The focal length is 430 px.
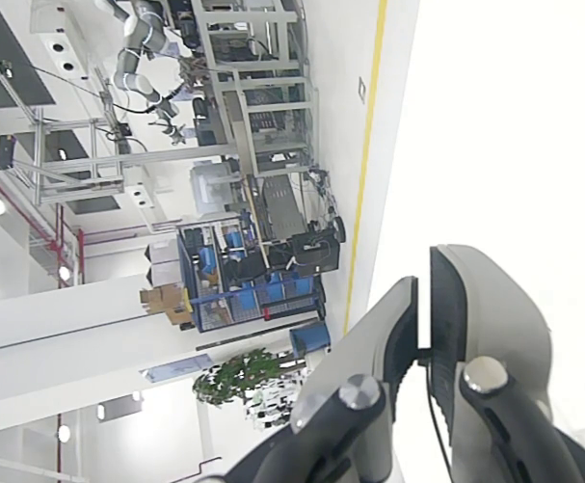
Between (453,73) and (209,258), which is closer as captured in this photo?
(453,73)

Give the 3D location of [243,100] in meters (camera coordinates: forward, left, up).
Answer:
(4.175, 0.353, 1.220)

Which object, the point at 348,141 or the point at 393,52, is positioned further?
the point at 348,141

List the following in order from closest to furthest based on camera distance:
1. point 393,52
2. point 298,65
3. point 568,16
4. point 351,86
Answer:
1. point 568,16
2. point 393,52
3. point 351,86
4. point 298,65

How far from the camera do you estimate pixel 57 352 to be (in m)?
6.152

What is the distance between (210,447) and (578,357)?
825.3 cm

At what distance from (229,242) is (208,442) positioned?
4.016 metres

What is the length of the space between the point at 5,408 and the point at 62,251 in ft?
11.045

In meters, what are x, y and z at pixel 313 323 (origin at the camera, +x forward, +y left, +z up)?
(6.213, -0.360, -1.177)

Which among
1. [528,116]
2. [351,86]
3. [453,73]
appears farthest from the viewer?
[351,86]

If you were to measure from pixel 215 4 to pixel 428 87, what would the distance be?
4.268 meters

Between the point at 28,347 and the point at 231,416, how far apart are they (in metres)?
3.027

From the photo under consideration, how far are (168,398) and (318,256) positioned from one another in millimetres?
4935

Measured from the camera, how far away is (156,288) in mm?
5707

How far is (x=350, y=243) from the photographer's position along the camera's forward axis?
397.1cm

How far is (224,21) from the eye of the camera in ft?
13.064

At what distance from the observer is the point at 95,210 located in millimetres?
8787

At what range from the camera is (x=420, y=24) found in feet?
1.125

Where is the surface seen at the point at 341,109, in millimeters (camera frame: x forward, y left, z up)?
(3366, -409, 991)

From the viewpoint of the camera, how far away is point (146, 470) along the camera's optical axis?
7.666 m

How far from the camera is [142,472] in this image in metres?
7.665

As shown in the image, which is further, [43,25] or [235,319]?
[43,25]

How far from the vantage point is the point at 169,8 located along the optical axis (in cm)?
417.3
